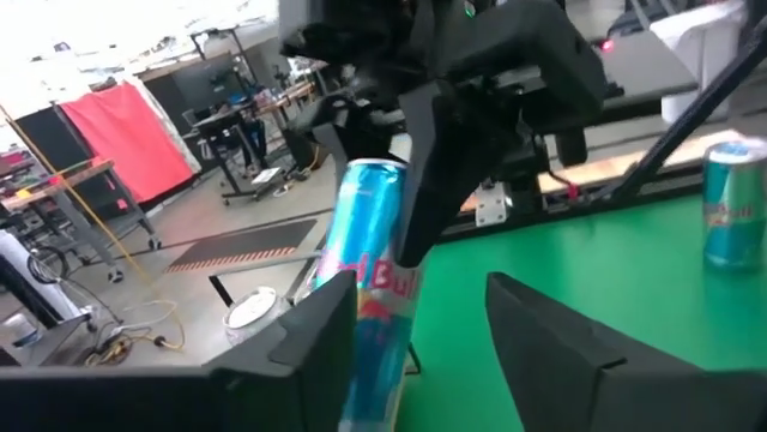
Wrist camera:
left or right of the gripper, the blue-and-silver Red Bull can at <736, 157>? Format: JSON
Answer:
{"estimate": "right"}
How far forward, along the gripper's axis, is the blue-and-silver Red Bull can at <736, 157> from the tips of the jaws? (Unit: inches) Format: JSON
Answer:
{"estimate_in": 10.6}
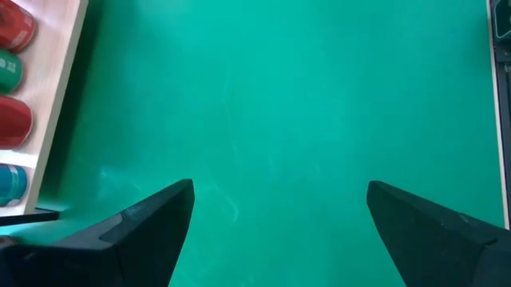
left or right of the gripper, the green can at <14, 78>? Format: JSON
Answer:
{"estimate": "left"}
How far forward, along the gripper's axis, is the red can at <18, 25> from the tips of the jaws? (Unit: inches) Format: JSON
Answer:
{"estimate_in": 10.8}
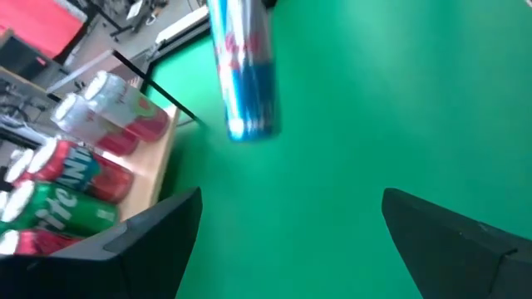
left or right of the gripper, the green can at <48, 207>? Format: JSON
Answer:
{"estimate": "left"}
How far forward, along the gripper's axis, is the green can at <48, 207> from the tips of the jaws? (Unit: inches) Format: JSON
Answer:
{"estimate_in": 7.4}
